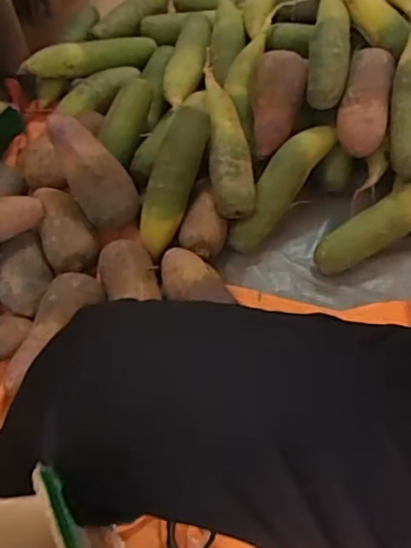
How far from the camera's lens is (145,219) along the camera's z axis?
728mm

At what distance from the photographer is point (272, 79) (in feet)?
2.464

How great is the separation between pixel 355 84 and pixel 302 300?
29.3 cm

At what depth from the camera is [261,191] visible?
0.751m

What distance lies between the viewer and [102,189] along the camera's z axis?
0.727 metres

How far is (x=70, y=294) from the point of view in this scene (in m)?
0.675

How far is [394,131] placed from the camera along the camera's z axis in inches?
29.31

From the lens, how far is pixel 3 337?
677mm

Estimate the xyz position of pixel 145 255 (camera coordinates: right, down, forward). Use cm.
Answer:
(-7.9, -2.4, 73.7)

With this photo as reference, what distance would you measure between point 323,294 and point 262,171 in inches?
7.53

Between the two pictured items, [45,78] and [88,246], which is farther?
[45,78]

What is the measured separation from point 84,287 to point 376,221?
1.283ft

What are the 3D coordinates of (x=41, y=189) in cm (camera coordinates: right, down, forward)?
(-23.9, -12.3, 80.5)

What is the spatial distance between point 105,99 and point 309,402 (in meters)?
0.710

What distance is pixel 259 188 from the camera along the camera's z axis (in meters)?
0.753

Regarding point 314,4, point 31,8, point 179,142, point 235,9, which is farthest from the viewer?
point 31,8

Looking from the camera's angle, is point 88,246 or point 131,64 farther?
point 131,64

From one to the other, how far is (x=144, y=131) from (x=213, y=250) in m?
0.217

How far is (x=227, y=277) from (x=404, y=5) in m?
0.463

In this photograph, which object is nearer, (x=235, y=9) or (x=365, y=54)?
(x=365, y=54)

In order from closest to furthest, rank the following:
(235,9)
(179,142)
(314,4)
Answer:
(179,142) < (314,4) < (235,9)

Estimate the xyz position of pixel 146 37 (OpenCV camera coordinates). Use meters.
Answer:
(-0.100, -0.401, 0.947)

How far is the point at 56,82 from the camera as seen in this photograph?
2.988 feet
